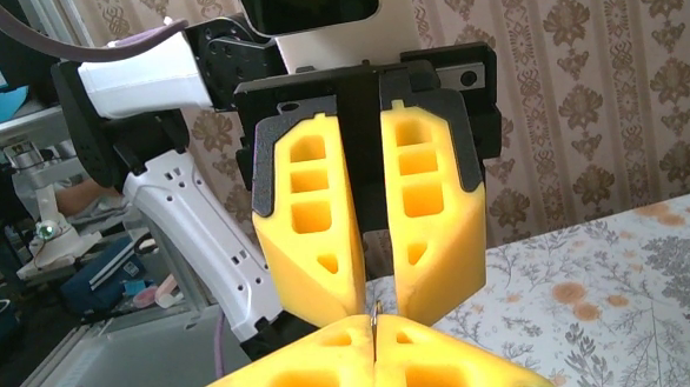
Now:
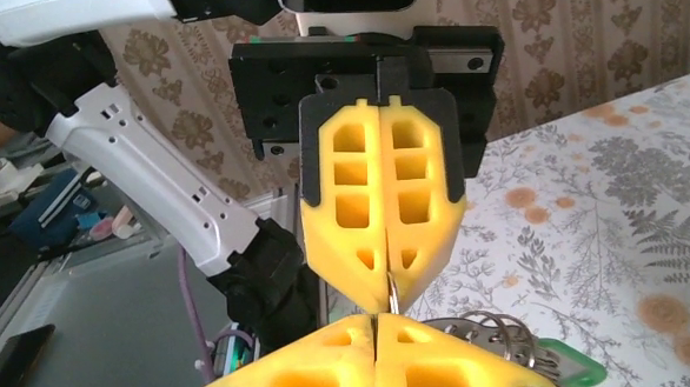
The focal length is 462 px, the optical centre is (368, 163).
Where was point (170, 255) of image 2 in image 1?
[206, 328]
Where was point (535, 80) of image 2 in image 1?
[583, 176]
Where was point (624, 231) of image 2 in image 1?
[686, 335]
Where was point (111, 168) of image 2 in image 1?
[165, 223]
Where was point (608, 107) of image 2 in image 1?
[662, 206]
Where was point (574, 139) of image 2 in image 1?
[625, 236]
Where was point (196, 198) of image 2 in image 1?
[235, 260]
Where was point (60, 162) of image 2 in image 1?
[118, 232]
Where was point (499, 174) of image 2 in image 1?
[546, 268]
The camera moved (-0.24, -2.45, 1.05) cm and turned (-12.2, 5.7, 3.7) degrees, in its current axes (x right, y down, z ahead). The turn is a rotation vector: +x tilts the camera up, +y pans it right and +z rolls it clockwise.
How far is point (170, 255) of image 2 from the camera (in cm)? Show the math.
In image 1: (206, 328)
Lens distortion: small
With the camera's turn undone = (206, 328) rotated by (12.2, -5.7, -3.7) degrees = (171, 239)
Shift in y = 239 - 255 = -16 px
Pixels from centre = 239 - 163 = 76 px
Depth = (focal length * move down - pixels from centre * move ahead) / shift = (462 * (-2.45) - 76 * 1.05) / (-16) = (-1131.9 - 79.8) / (-16) = -1211.7 / (-16) = 75.7 cm
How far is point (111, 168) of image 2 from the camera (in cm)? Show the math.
In image 1: (165, 223)
Lens distortion: small
With the camera's turn undone = (165, 223) rotated by (12.2, -5.7, -3.7) degrees = (111, 140)
Shift in y = 140 - 168 = -28 px
Pixels from centre = 140 - 163 = -23 px
Depth = (focal length * move down - pixels from centre * move ahead) / shift = (462 * (-2.45) - (-23) * 1.05) / (-28) = (-1131.9 - (-24.15)) / (-28) = -1107.75 / (-28) = 39.6 cm
